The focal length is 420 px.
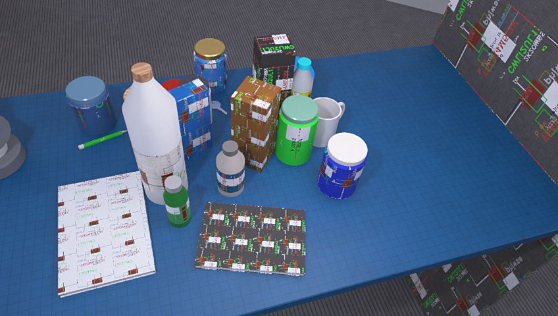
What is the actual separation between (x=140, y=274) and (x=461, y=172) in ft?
2.397

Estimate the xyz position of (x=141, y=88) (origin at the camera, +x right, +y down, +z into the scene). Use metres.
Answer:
(-0.215, -0.108, 0.650)

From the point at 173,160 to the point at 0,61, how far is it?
2235mm

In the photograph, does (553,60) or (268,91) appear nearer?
(268,91)

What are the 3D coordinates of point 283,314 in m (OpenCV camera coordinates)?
(0.016, 0.600, 1.601)

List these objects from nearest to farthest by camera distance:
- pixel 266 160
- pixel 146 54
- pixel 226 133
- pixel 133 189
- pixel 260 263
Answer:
pixel 260 263, pixel 133 189, pixel 266 160, pixel 226 133, pixel 146 54

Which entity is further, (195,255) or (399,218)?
(399,218)

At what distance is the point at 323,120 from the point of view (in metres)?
0.919

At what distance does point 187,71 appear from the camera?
8.129ft

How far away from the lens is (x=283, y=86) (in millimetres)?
940

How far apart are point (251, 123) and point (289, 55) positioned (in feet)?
0.579

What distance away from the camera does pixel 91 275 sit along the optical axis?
731 millimetres

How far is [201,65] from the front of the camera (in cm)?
100.5

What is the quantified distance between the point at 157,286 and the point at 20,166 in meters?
0.412

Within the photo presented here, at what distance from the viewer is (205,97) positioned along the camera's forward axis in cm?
83.7

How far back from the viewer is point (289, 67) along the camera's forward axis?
902 millimetres

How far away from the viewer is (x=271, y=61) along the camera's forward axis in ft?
2.877
